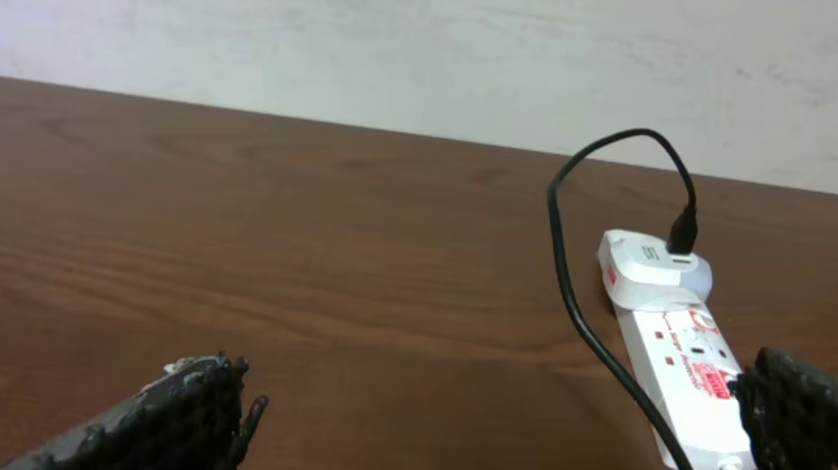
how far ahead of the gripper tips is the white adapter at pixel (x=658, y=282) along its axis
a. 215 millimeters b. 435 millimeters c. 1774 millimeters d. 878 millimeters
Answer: a. 215 millimeters
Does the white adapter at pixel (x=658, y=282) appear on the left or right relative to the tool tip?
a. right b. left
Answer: a. right
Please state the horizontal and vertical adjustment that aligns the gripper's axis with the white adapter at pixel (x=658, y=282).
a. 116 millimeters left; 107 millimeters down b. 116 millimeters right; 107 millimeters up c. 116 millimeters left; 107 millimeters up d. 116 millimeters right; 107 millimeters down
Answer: d. 116 millimeters right; 107 millimeters down
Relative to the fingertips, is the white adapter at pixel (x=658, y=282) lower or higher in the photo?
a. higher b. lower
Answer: a. higher
